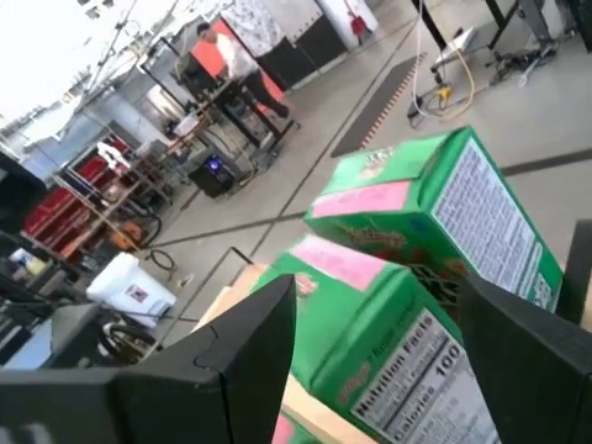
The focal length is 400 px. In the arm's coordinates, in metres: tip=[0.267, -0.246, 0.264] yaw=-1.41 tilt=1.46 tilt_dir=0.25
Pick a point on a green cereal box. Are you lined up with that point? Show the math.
Green cereal box: pixel (418, 205)
Spot straight below the gripper: (407, 320)
Gap right in the picture: about 0.018 m
Gap up in the picture: about 0.030 m
Picture right, in the arm's axes = (cos(yaw), sin(yaw)) = (cos(-1.41), sin(-1.41)) = (0.160, -0.987)
Picture up, in the arm's axes = (-sin(yaw), cos(yaw)) = (0.987, 0.160)
Move = gap right * picture right + gap up * picture up = 0.018 * (0.160, -0.987) + 0.030 * (0.987, 0.160) = (0.032, -0.013) m
Target = tip + move = (0.267, -0.246) + (0.032, -0.013) = (0.299, -0.259) m
Length of the move = sqrt(0.032^2 + (-0.013)^2) = 0.035 m
Lined up (within 0.02 m)? 0.035 >= 0.02, so no
